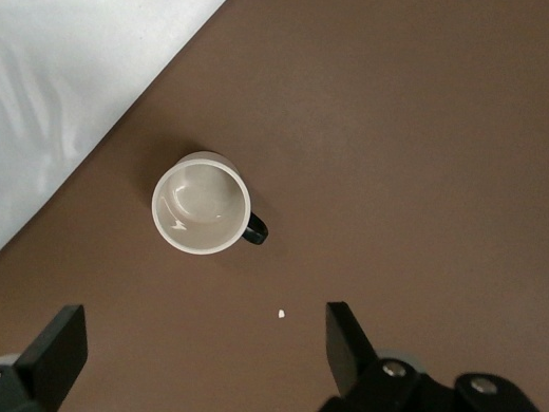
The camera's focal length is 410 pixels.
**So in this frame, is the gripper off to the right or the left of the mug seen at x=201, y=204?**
Right.

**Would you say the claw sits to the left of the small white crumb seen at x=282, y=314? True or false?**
True.

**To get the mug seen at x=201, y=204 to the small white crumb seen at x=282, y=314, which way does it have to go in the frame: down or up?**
Down.

